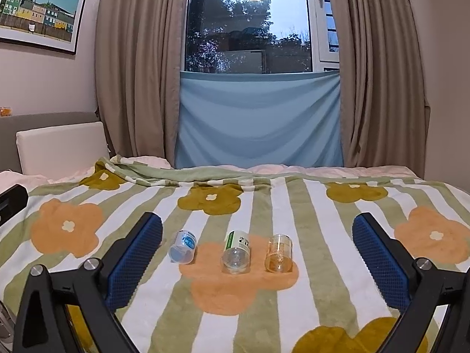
Set the gripper width for the plain amber-tinted cup at pixel (280, 253): how wide is it? Round it. Answer in a sentence.

The plain amber-tinted cup at pixel (280, 253) is roughly 2 inches across.

camera to the green-labelled cup at pixel (237, 252) distance pls
Round it. Answer in a sentence.

Along the camera's viewing axis, the green-labelled cup at pixel (237, 252) is 18 inches out.

What's the camera's distance to the plain amber-tinted cup at pixel (280, 253)? Round it. Answer in a sentence.

The range from the camera to the plain amber-tinted cup at pixel (280, 253) is 17 inches.

Using depth, how far is the green-labelled cup at pixel (237, 252) from the plain amber-tinted cup at pixel (280, 253)? Round it. Answer in a sentence.

As the crow flies, the green-labelled cup at pixel (237, 252) to the plain amber-tinted cup at pixel (280, 253) is 4 inches.

